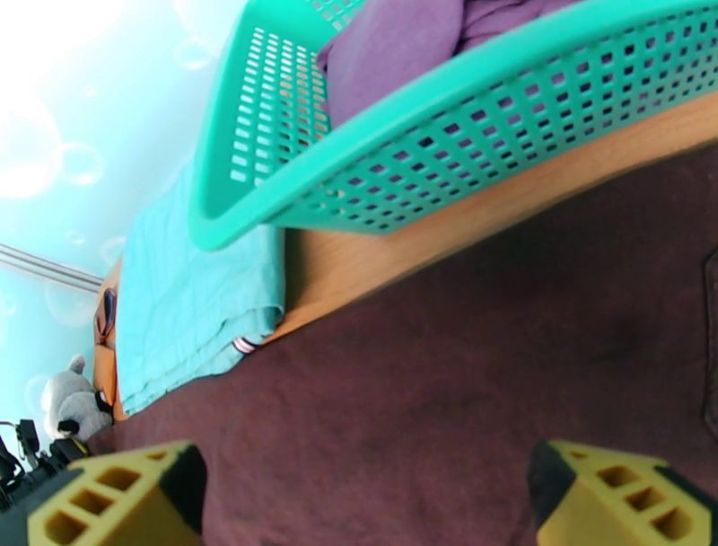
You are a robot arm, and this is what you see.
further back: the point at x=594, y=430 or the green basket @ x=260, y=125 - the green basket @ x=260, y=125
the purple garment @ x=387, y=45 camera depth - 18.2 centimetres
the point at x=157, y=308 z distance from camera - 35.5 centimetres
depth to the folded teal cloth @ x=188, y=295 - 29.3 centimetres
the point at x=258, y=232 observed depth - 24.0 centimetres
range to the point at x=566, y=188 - 15.9 centimetres
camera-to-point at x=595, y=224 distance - 14.4 centimetres
